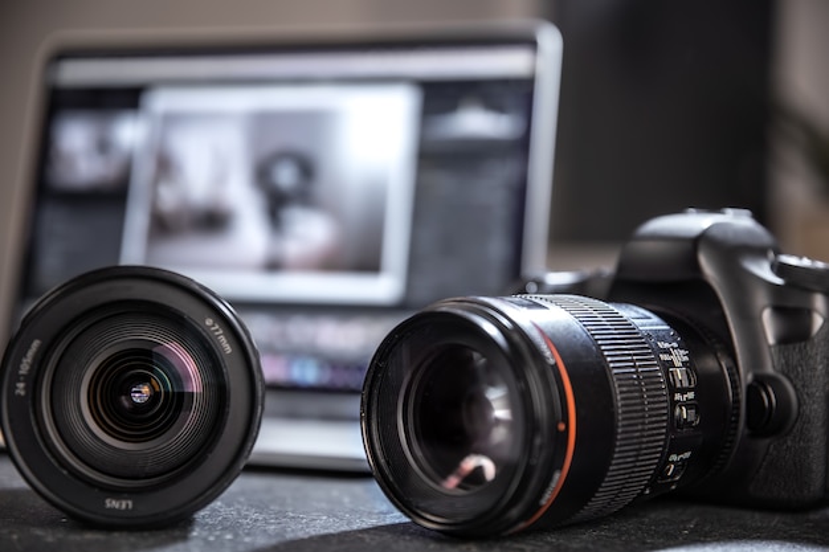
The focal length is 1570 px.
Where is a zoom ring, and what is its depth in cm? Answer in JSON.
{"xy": [628, 401], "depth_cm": 55.1}
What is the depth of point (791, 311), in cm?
65.6
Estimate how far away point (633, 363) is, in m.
0.567
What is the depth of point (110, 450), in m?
0.554
